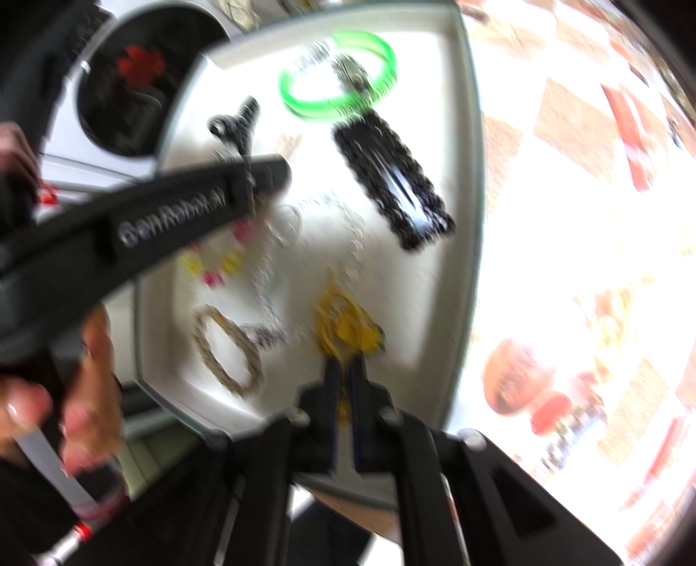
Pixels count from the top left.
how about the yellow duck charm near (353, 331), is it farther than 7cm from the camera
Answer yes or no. yes
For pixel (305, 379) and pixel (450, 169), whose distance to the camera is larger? pixel (305, 379)
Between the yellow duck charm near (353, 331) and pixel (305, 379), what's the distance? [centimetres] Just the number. 4.1
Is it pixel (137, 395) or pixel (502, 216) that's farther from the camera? pixel (137, 395)
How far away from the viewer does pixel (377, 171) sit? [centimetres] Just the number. 12.0
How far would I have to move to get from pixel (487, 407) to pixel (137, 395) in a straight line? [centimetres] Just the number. 78.7
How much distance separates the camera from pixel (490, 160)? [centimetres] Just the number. 11.1
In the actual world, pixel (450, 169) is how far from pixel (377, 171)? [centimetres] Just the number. 3.7
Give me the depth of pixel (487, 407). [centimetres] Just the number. 11.4
